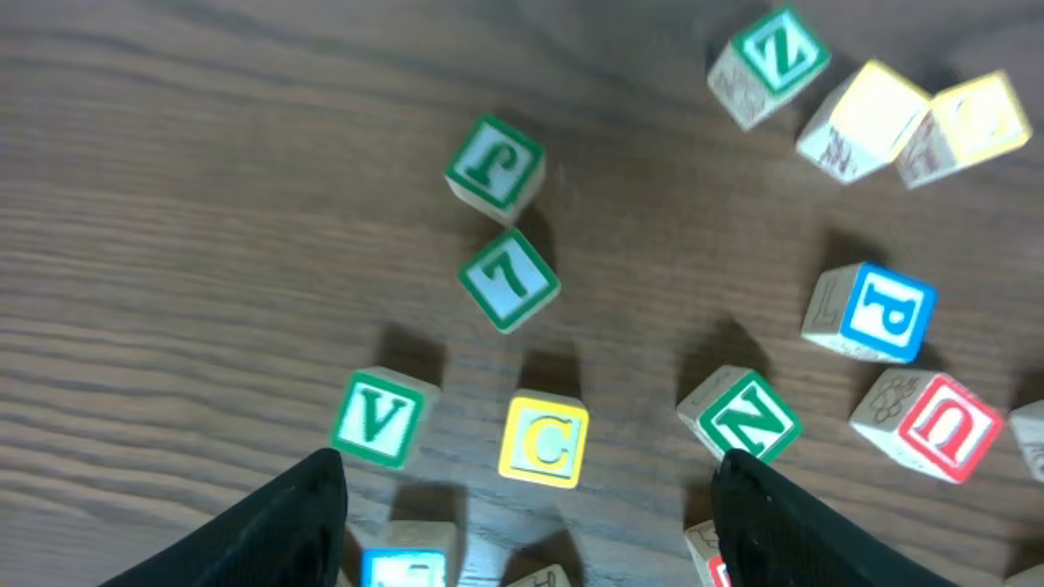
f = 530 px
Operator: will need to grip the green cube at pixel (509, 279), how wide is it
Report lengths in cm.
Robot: about 2.8 centimetres
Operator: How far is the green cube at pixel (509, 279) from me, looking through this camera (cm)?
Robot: about 20.1 centimetres
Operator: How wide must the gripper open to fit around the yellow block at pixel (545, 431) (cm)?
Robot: about 3.0 centimetres
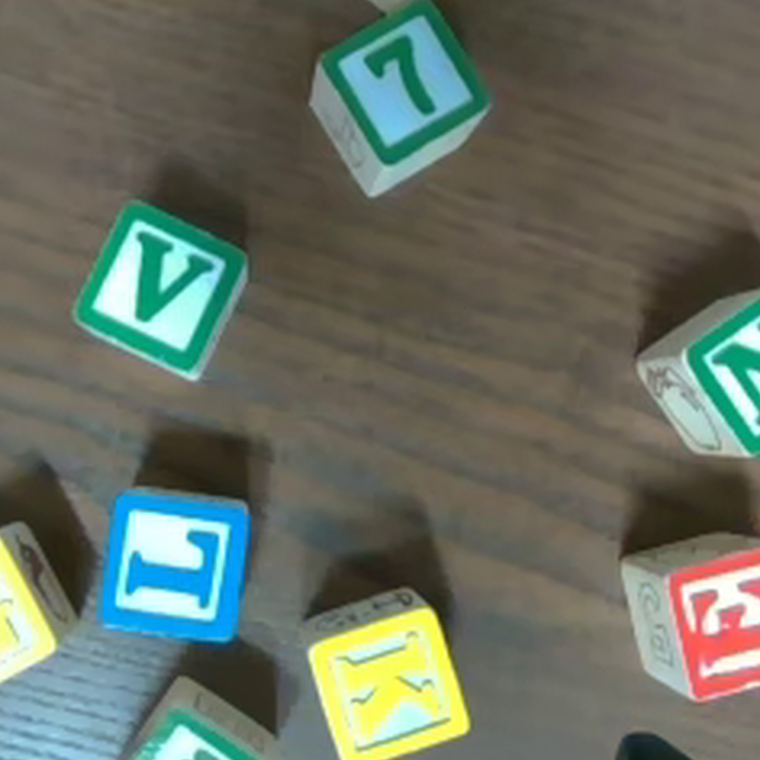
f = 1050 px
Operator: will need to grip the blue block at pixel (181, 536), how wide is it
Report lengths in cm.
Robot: about 3.0 centimetres
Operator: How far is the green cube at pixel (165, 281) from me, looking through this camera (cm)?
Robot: about 23.3 centimetres
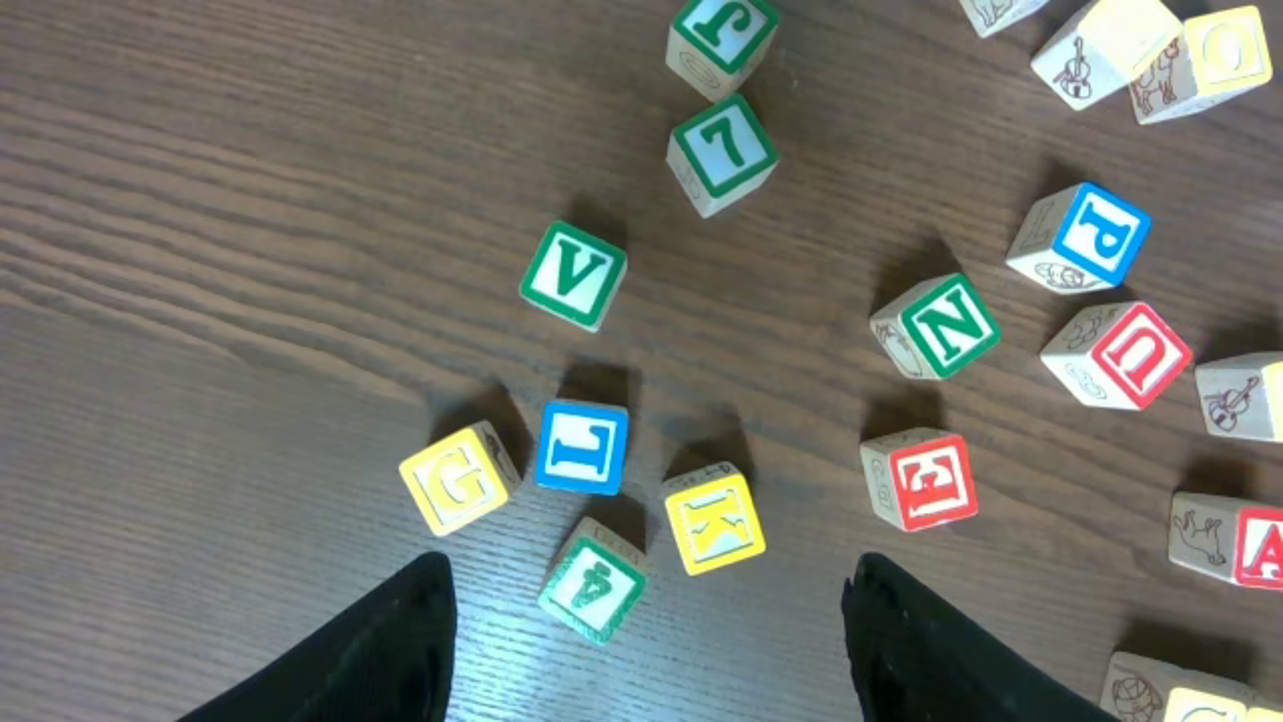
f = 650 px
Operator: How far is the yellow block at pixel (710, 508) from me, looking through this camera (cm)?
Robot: about 23.3 centimetres
